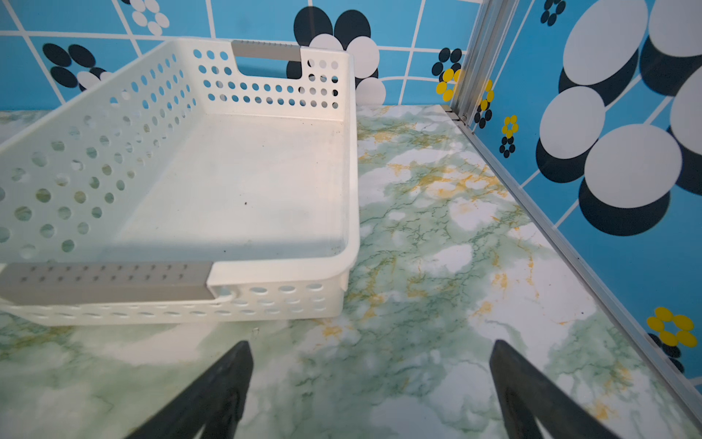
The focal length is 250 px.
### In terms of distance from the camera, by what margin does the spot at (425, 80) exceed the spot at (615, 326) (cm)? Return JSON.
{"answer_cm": 24.3}

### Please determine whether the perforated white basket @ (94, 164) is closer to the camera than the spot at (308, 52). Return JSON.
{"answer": true}

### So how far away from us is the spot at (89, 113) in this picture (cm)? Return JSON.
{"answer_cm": 17.9}

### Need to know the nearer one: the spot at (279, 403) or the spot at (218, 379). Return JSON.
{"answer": "spot at (218, 379)"}

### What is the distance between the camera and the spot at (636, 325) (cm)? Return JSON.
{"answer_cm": 25.1}

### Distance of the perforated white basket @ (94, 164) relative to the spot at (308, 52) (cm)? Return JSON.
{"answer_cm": 22.8}

